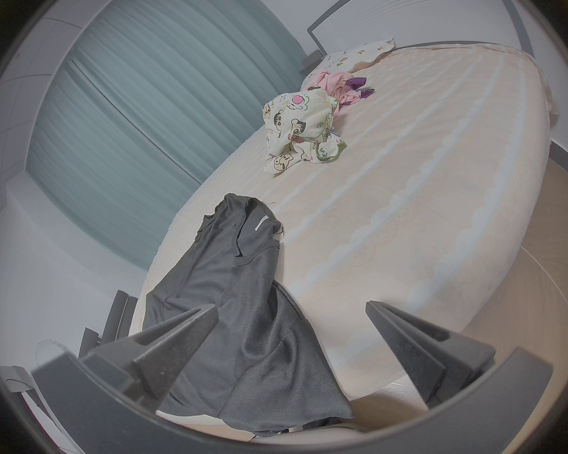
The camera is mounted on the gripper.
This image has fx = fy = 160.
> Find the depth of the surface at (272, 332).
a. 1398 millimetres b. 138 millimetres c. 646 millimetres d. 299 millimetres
b
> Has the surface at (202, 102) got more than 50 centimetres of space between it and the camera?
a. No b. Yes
b
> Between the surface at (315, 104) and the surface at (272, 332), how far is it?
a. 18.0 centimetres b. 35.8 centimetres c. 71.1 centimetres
b
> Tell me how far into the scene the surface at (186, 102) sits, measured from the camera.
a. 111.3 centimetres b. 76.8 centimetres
a
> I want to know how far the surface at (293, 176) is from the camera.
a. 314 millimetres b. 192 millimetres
a
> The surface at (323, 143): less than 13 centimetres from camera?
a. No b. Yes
a
